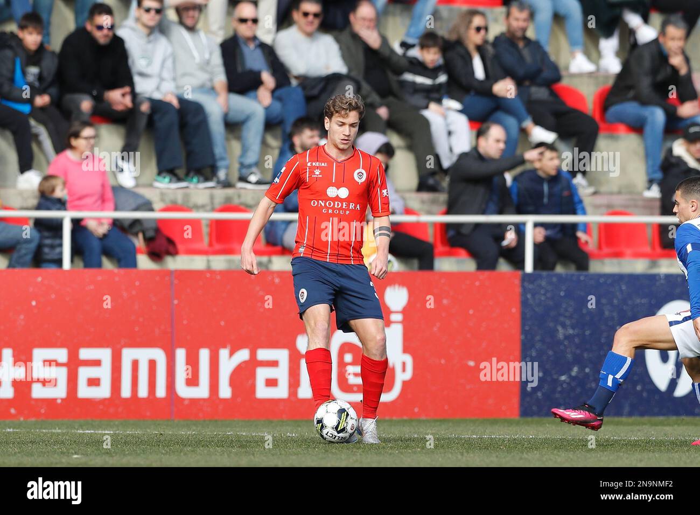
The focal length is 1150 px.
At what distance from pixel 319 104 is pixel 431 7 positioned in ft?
7.19

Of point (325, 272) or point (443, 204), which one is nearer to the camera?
point (325, 272)

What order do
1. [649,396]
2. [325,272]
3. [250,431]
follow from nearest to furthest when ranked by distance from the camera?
[325,272], [250,431], [649,396]

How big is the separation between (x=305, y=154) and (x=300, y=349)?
116 inches

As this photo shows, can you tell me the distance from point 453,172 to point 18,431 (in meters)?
5.08

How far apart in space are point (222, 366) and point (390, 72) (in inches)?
181

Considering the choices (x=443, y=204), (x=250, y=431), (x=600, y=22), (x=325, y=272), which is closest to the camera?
(x=325, y=272)

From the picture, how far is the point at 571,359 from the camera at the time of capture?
973 cm

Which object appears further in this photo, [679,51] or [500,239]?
[679,51]

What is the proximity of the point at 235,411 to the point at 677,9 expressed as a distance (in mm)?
8204

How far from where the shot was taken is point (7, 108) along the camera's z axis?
1102cm

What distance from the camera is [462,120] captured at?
12.4m

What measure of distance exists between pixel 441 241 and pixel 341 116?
5.06 metres

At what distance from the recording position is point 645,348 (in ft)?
23.1

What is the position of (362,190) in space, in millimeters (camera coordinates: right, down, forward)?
(75, -394, 6805)

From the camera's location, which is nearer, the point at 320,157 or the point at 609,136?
the point at 320,157

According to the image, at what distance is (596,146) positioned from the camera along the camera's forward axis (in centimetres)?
1320

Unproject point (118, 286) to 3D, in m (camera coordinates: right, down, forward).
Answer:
(-1.88, 0.24, 9.37)

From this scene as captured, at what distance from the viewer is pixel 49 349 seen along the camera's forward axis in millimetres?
9234

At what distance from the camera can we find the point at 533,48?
43.4ft

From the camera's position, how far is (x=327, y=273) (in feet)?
22.0

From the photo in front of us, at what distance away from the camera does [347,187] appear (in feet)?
22.2

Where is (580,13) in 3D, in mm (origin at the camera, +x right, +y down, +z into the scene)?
(2781, -2950, 13891)
